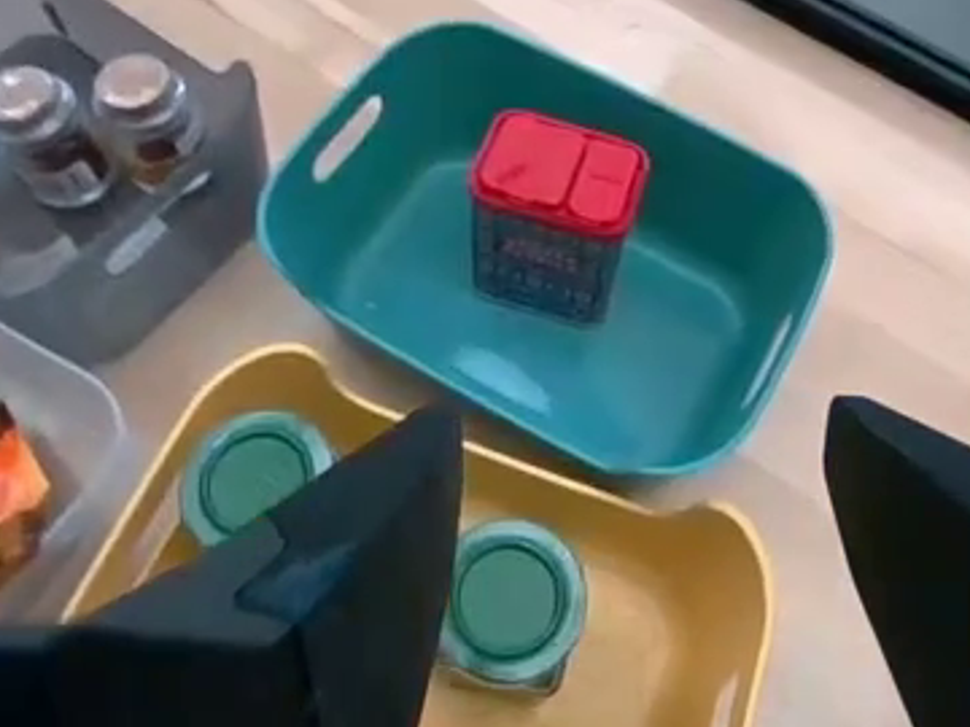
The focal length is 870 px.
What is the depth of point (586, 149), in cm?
34.6
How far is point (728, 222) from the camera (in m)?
0.383
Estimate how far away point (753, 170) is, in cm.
35.6
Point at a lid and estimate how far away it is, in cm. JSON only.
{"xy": [559, 173], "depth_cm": 34.1}
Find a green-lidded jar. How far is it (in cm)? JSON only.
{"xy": [265, 453], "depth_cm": 26.1}
